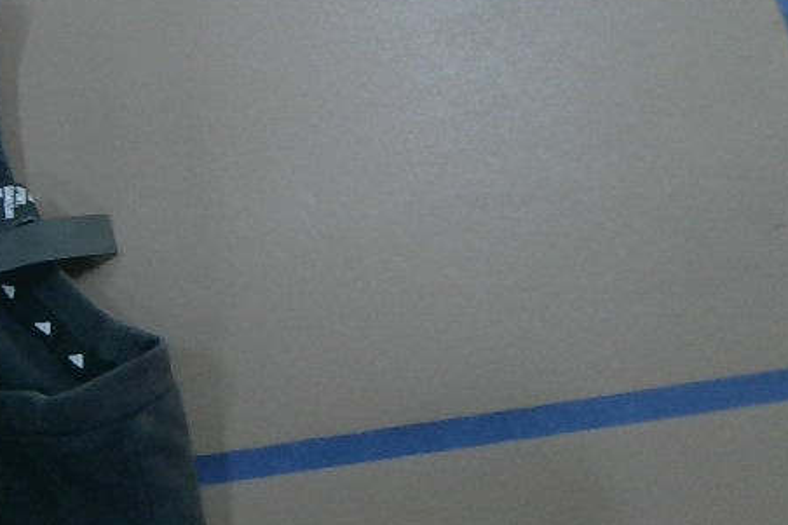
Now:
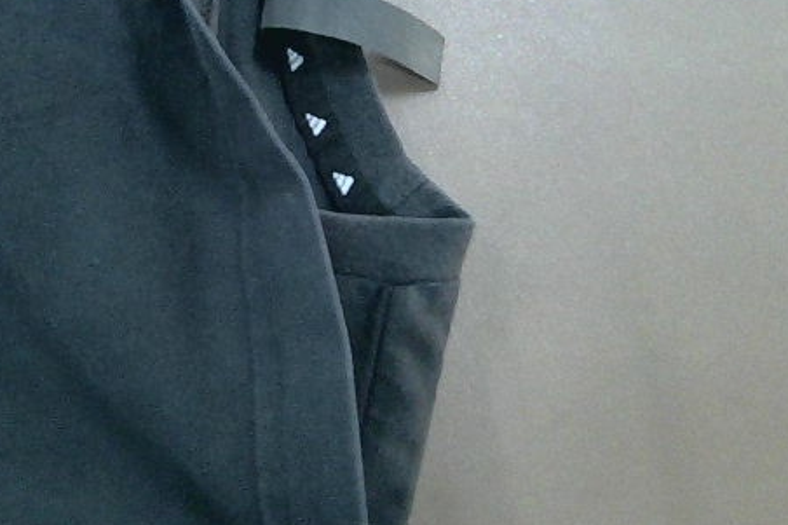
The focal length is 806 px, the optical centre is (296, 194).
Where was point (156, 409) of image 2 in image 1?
out of view
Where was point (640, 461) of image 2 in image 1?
out of view
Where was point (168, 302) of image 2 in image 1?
out of view
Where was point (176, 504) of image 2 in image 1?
out of view
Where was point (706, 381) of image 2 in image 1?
out of view
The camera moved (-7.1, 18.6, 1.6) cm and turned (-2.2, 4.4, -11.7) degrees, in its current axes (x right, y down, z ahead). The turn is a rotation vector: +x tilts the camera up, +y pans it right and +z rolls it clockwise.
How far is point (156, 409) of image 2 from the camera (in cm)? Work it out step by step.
Same point in image 1: out of view, so can't triangulate
Estimated depth ≈ 18.3 cm
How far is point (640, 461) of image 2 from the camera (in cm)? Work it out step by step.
Same point in image 1: out of view, so can't triangulate
Estimated depth ≈ 19.9 cm
